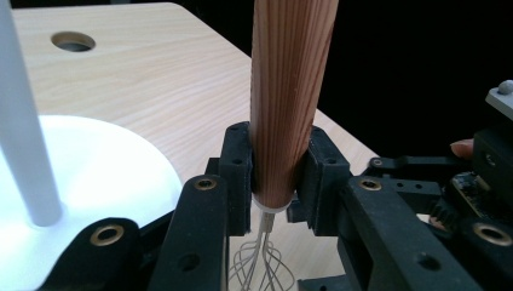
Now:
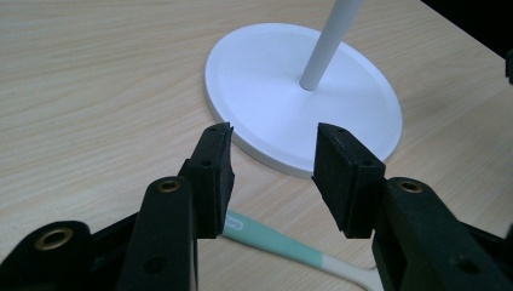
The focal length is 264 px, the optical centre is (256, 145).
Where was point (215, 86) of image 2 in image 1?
out of view
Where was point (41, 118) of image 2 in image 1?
out of view
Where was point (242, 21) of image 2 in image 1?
out of view
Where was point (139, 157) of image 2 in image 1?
out of view
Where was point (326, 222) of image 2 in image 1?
out of view
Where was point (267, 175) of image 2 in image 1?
out of view
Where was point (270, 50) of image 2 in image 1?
out of view
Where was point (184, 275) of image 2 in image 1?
on the gripper
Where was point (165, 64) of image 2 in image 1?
out of view
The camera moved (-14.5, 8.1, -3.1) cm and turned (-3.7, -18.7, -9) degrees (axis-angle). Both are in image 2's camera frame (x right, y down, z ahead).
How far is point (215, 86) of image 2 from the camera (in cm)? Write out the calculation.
Match in image 1: out of view, so can't triangulate
Depth by eye ≈ 24.2 cm
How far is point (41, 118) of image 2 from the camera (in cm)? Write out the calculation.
Match in image 1: out of view, so can't triangulate
Depth by eye ≈ 20.2 cm
